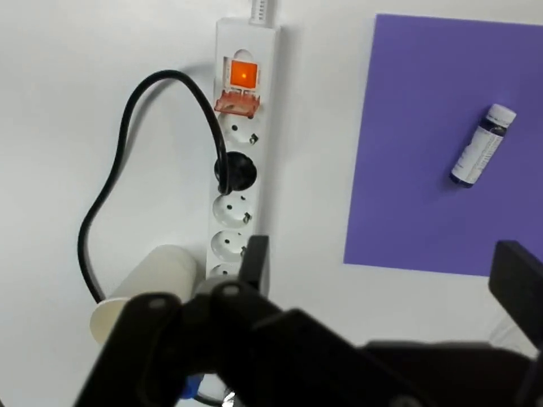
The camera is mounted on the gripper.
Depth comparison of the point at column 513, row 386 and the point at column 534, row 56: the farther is the point at column 534, row 56.
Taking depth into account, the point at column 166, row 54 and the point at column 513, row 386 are thirty-eight centimetres apart.
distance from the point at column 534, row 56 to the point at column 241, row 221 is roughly thirty-one centimetres
